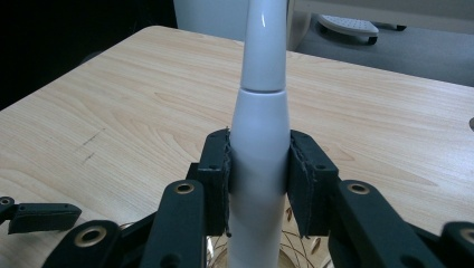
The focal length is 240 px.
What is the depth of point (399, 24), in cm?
110.5
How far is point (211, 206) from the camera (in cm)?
7.7
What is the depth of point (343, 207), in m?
0.065
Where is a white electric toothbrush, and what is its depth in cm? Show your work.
Pixel: (261, 123)
Edge pixels: (230, 133), (288, 134)
Size in pixels = √((288 − 230)² + (134 − 133)²) = 58 px
True size ≈ 2.2 cm
Depth = focal length × true size / size in pixels = 240 × 2.2 / 58 = 9.1 cm
